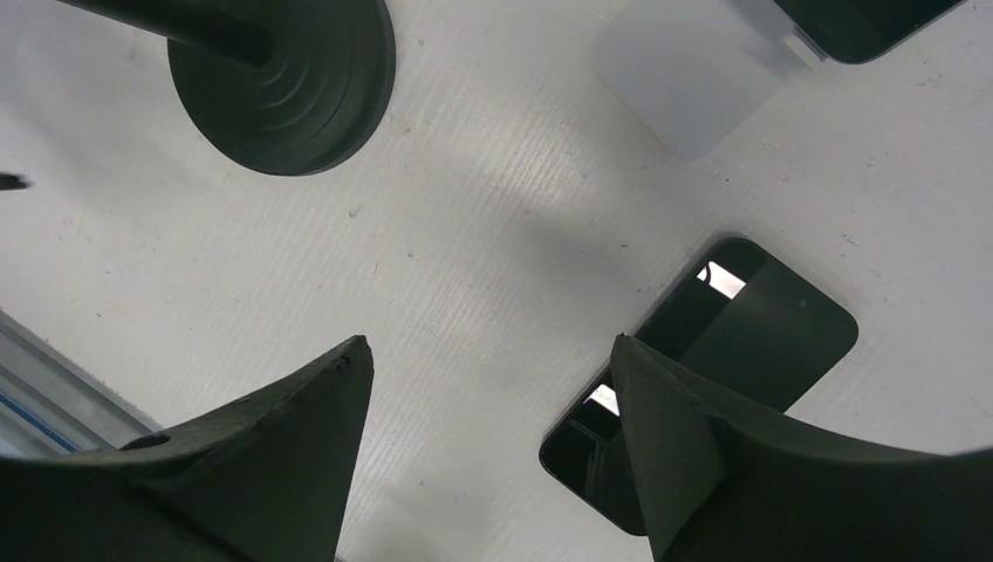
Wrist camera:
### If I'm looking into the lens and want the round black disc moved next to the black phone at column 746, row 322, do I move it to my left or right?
Left.

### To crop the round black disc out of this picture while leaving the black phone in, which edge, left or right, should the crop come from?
Left.

